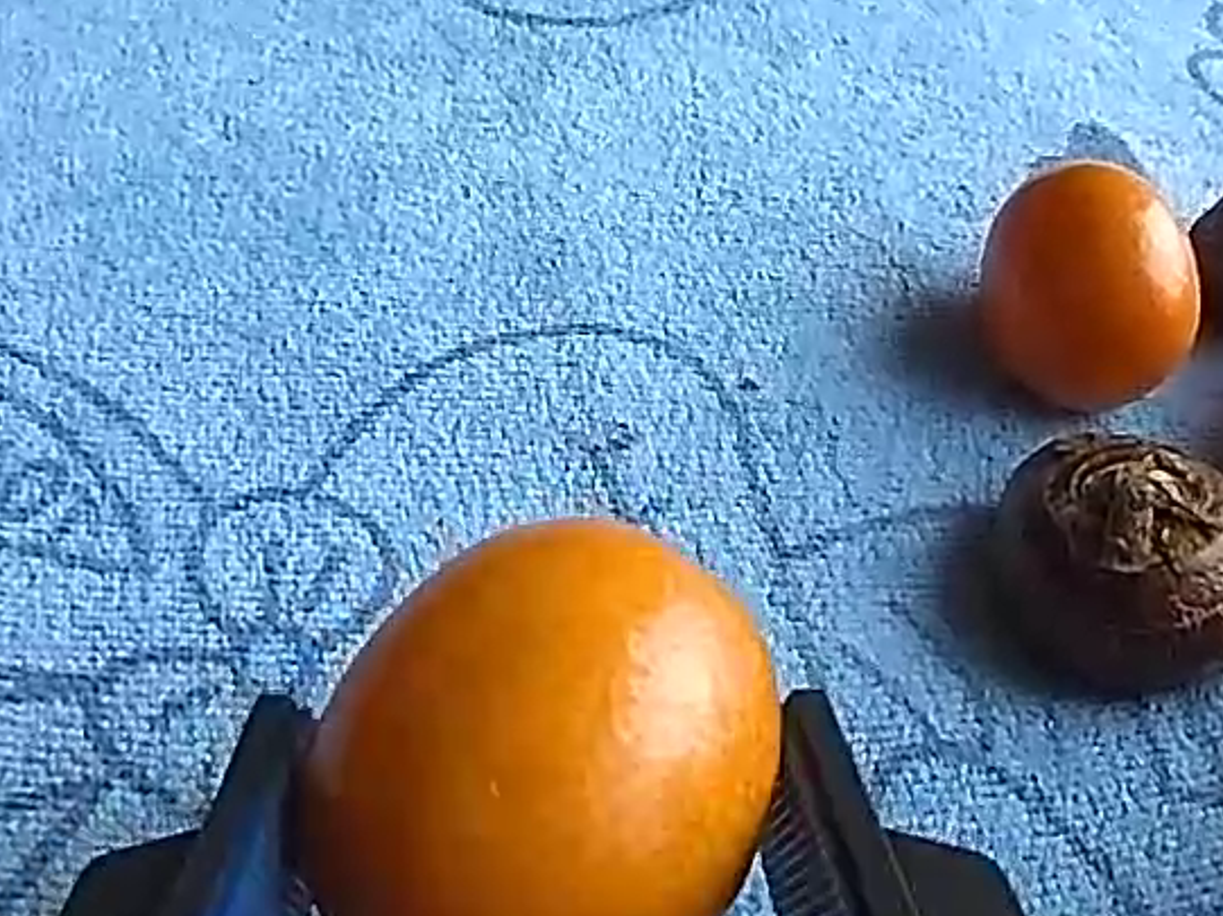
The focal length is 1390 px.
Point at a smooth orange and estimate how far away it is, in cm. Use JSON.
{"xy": [539, 774], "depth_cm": 9.7}
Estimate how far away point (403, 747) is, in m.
0.099
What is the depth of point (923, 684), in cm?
17.2
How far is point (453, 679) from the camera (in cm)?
10.1
